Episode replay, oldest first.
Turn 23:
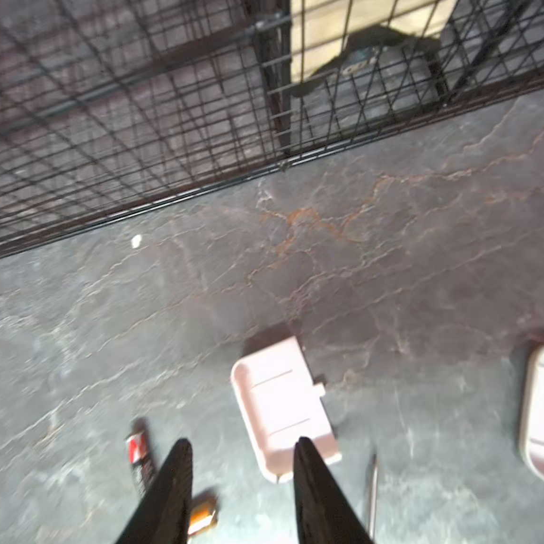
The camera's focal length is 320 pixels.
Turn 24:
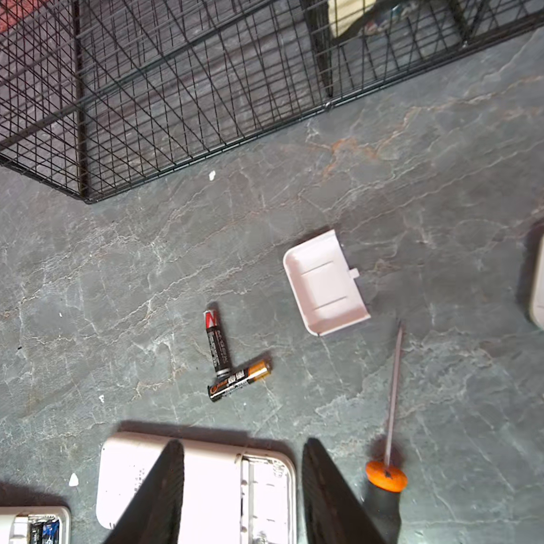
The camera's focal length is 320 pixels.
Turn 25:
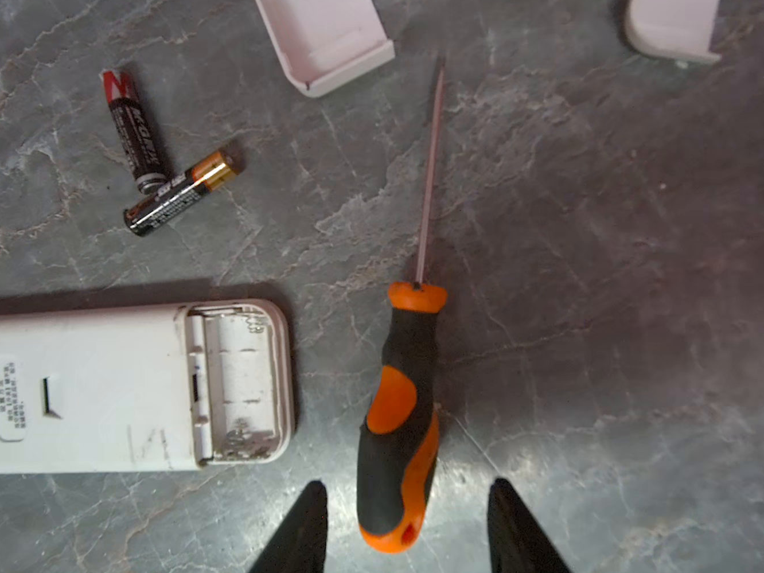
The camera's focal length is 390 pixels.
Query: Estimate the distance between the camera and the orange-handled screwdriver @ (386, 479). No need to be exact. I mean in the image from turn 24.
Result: 16 cm
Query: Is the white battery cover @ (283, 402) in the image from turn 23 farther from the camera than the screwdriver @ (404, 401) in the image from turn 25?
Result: Yes
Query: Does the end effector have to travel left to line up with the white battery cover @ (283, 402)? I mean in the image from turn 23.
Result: No
